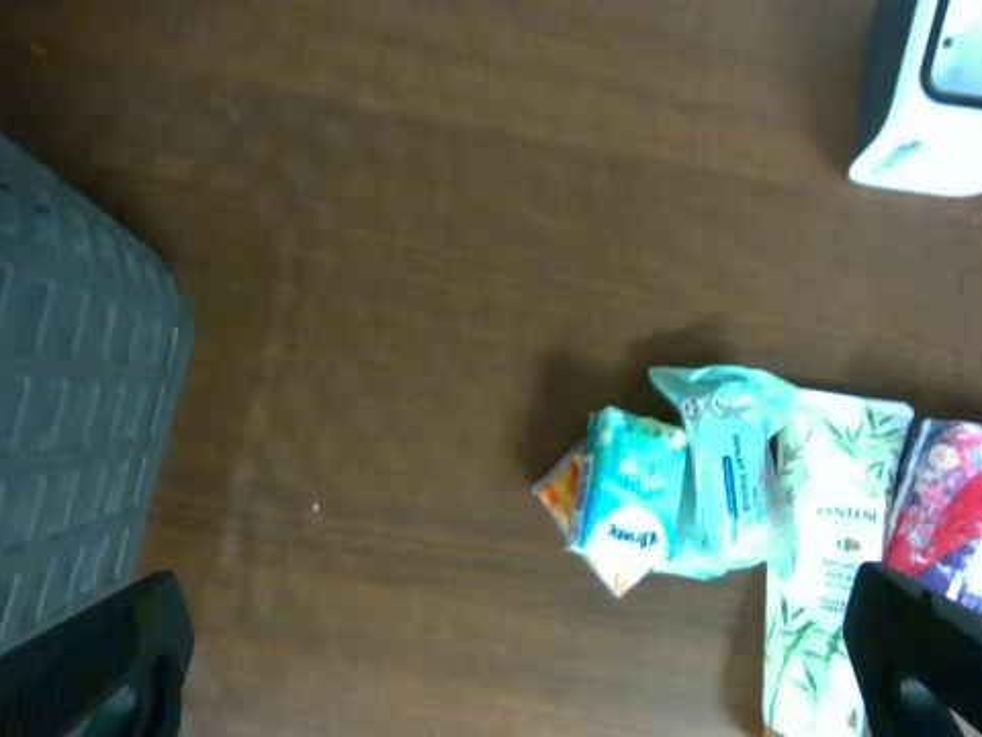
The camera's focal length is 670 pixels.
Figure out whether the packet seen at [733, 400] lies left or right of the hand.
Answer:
right
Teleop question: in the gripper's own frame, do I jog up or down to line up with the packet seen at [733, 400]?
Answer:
down
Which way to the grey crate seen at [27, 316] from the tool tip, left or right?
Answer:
left
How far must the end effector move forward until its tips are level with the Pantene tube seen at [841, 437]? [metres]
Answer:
0.247
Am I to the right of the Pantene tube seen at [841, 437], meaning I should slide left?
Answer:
no
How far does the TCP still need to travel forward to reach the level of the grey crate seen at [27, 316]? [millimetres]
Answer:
141
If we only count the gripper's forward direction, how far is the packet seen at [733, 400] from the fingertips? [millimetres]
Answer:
243
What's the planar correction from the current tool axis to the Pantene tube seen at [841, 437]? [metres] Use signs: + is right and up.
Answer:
0.180, -0.125
